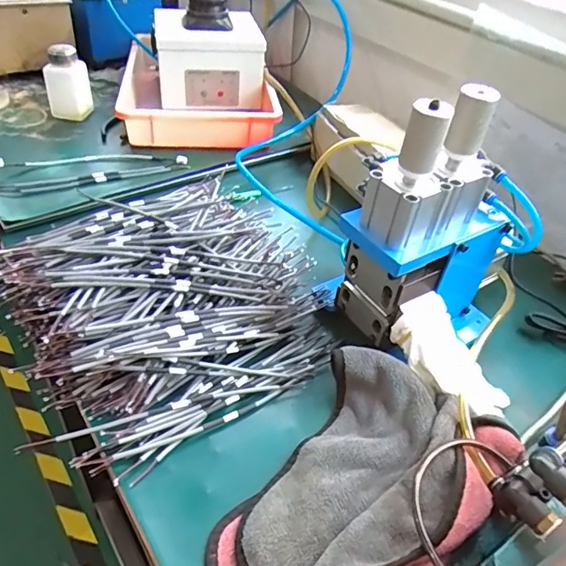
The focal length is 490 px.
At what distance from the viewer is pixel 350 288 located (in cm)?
51.5

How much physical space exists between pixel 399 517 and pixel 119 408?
24.8cm

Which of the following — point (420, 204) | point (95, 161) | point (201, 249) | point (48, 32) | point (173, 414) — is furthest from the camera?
point (48, 32)

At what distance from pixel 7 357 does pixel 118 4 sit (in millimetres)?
974

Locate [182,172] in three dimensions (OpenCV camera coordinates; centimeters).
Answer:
(-14.6, -16.1, 70.5)

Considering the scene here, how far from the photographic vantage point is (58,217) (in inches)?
23.68

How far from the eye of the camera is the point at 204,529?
375 millimetres

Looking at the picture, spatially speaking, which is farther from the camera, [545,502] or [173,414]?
[173,414]

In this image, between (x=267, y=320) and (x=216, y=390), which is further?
(x=267, y=320)

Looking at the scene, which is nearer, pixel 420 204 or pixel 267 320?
pixel 420 204

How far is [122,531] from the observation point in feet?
3.324

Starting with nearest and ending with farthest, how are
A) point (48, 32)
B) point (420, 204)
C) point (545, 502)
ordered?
point (545, 502)
point (420, 204)
point (48, 32)

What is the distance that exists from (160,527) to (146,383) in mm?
119

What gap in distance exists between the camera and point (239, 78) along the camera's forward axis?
810 mm

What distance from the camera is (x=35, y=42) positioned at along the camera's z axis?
0.893m

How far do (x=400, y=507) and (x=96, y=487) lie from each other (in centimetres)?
85.7

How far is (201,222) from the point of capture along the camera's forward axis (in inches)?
20.77

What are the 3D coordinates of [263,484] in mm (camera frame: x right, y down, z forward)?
(-16, 167, 404)

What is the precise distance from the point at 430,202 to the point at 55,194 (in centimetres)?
48.0

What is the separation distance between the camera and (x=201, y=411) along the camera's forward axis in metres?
0.438

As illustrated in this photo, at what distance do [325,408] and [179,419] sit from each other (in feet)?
0.451

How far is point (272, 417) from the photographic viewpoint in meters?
0.456

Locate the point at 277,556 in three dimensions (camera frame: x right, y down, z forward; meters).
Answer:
(-0.004, 0.192, 0.341)
